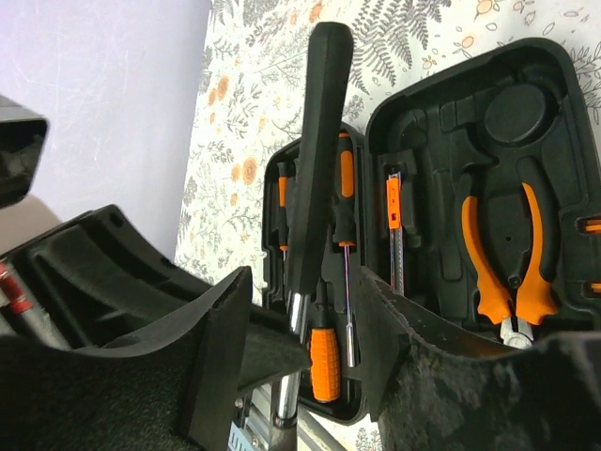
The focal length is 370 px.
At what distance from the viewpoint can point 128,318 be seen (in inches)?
5.80

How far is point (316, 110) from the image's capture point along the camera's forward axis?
0.134 metres

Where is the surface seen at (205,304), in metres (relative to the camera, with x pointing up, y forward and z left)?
(-0.021, 0.101, 0.027)

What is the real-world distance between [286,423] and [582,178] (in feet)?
0.612

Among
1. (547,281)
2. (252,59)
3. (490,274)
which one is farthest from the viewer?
(252,59)

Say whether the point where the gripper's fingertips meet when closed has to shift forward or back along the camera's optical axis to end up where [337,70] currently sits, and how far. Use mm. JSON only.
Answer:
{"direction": "back", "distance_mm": 20}

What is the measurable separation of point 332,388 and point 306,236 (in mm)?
216

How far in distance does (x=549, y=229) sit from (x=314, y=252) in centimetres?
13.2

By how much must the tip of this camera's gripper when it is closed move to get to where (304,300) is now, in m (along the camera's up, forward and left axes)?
(-0.013, 0.016, -0.001)

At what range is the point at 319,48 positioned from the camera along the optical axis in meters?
0.128

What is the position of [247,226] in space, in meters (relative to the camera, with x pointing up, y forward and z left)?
(0.004, 0.501, 0.077)

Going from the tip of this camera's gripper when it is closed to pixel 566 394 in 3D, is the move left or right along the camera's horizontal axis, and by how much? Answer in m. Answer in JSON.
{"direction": "right", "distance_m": 0.025}

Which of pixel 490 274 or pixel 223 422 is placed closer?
pixel 223 422

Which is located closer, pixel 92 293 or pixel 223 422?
pixel 223 422

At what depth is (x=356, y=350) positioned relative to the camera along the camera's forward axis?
0.303 meters

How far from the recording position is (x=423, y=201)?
0.265 metres

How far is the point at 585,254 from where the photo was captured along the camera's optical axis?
0.175 meters

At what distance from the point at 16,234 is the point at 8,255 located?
19 mm

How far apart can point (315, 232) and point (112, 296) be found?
8.5 centimetres

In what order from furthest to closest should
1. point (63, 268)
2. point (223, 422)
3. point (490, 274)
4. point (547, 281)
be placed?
point (490, 274) → point (547, 281) → point (63, 268) → point (223, 422)

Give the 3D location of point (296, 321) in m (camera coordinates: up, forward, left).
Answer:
(-0.042, 0.170, 0.004)

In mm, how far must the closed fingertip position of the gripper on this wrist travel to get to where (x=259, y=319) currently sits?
43

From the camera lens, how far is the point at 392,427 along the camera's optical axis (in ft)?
0.281

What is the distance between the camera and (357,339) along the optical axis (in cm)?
30.4

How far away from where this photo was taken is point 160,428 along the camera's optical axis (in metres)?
0.063

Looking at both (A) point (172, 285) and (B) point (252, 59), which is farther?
(B) point (252, 59)

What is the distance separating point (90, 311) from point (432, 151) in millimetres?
235
